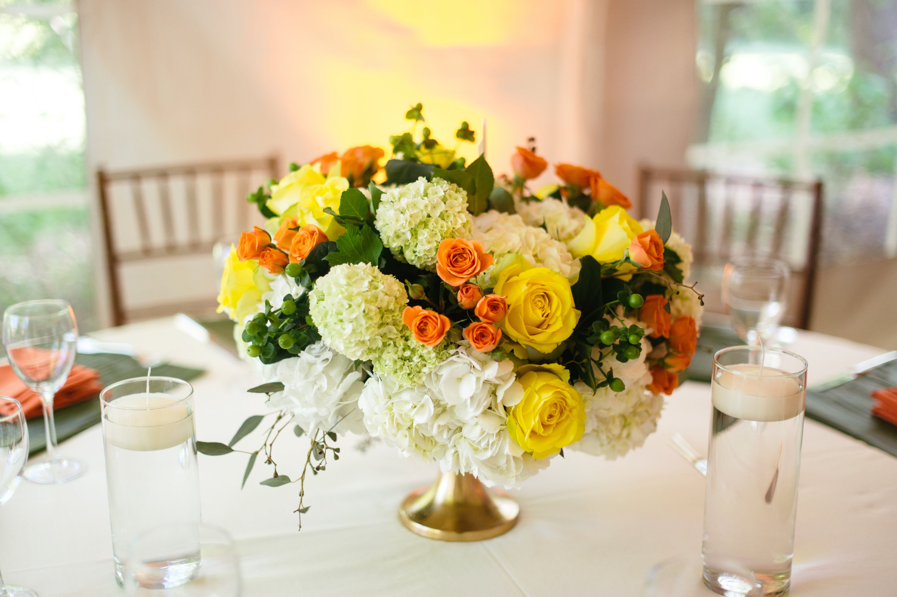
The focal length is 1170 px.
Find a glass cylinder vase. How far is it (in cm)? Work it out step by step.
Pixel: (152, 471)
Edges: (143, 378), (162, 586)
Span in pixels = √((162 - 143)² + (586 - 378)²) = 209 px
Real span ≈ 16.7 cm
Depth = focal length · real span / span in pixels = 1170 · 16.7 / 209 = 93.5 cm
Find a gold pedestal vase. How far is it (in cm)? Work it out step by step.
Pixel: (458, 510)
Edges: (399, 508), (519, 512)
Span in pixels = √((519 - 399)² + (512 - 508)²) = 120 px
Real span ≈ 11.1 cm
Depth = focal length · real span / span in pixels = 1170 · 11.1 / 120 = 108.2 cm
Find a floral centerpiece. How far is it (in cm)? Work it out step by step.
Pixel: (458, 312)
Edges: (221, 298), (698, 326)
Span in pixels = √((698 - 221)² + (326 - 298)²) = 478 px
Real span ≈ 38.9 cm
Depth = focal length · real span / span in pixels = 1170 · 38.9 / 478 = 95.2 cm
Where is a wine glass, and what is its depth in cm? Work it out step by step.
Pixel: (183, 549)
Edges: (126, 563), (239, 562)
Span in pixels = √((239 - 126)² + (563 - 562)²) = 113 px
Real span ≈ 9.3 cm
Depth = focal length · real span / span in pixels = 1170 · 9.3 / 113 = 96.3 cm
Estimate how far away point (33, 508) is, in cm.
109.1
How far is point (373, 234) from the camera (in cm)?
94.3
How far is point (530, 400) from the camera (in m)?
0.91
